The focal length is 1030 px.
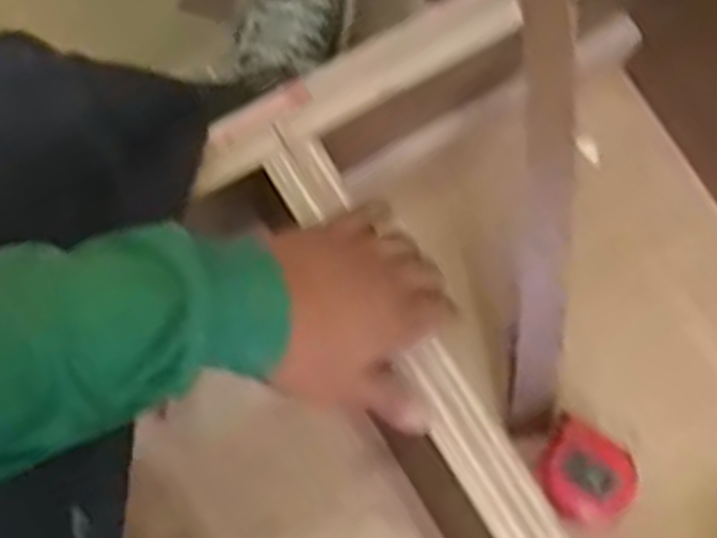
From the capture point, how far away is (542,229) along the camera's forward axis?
712 millimetres

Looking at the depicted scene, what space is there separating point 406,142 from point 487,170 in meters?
0.063

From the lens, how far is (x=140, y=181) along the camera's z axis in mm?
558

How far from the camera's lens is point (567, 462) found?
2.284ft

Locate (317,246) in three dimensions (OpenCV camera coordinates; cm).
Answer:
(-2.2, -1.1, 54.6)

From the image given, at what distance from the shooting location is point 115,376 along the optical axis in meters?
0.438

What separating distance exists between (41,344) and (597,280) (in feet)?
1.537

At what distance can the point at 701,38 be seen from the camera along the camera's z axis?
2.652 feet

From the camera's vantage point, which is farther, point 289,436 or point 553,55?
point 289,436

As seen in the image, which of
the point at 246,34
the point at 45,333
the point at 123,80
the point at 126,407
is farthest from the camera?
the point at 246,34

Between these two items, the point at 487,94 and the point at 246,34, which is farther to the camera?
the point at 246,34

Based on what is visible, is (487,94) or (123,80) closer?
(123,80)

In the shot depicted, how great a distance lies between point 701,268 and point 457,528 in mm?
248

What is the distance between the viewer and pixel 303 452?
0.734m

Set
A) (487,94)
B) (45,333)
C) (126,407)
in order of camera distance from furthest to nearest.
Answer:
(487,94) > (126,407) > (45,333)

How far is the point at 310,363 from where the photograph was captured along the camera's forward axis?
50.2cm

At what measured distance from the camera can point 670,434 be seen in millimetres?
736

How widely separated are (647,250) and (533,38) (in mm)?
192

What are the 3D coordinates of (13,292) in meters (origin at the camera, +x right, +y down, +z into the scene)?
(-0.142, 0.010, 0.411)

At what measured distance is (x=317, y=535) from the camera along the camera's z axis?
71.6 cm

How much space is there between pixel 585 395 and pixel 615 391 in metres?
0.020

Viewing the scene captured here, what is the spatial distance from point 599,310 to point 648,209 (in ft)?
0.260

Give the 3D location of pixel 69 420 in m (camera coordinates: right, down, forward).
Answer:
(-0.128, 0.067, 0.444)
